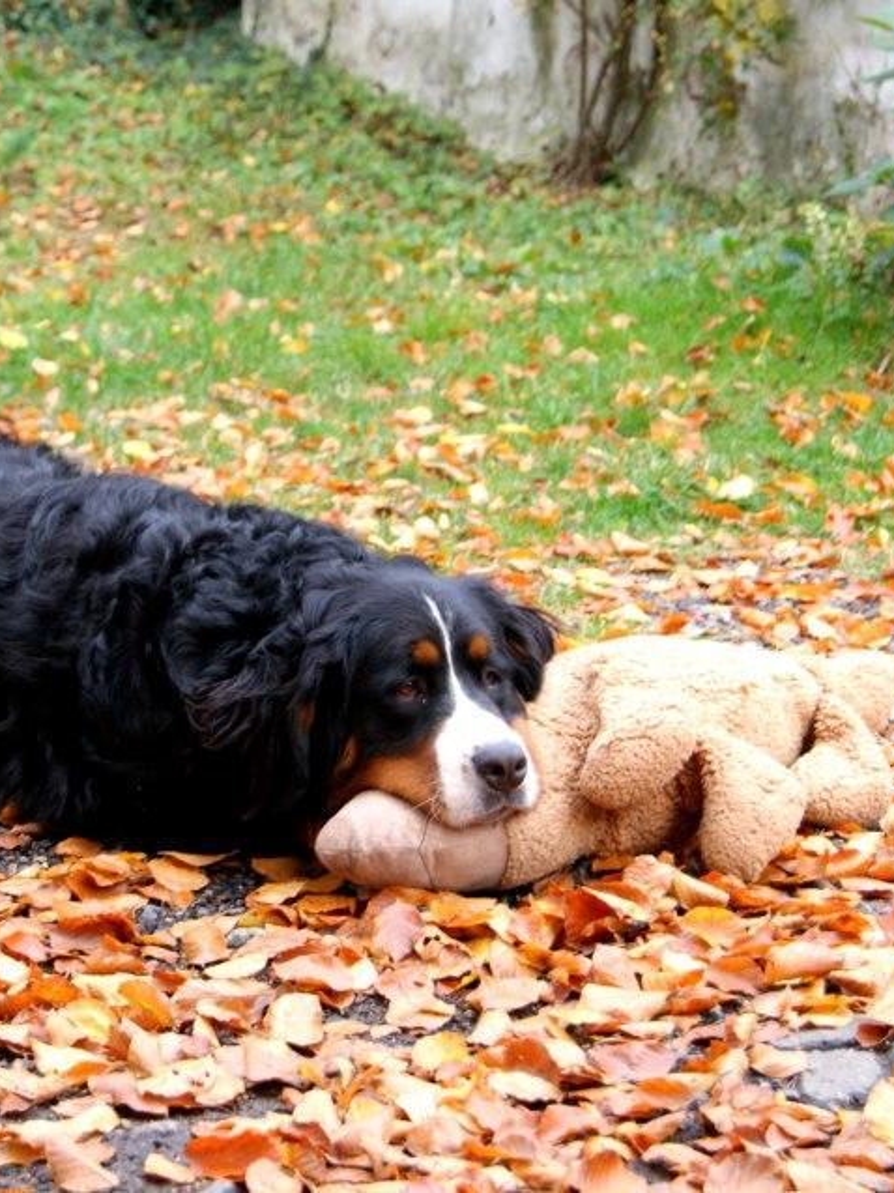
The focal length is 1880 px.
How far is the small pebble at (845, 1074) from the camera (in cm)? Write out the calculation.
Opposite edges: (796, 1076), (885, 1075)
Real size: about 14.1 cm
Size in the image = sqrt((885 - 796)^2 + (1076 - 1075)^2) = 89 px
Distance from the camera = focal length * real size / size in the image = 1880 * 14.1 / 89 = 297.8 cm
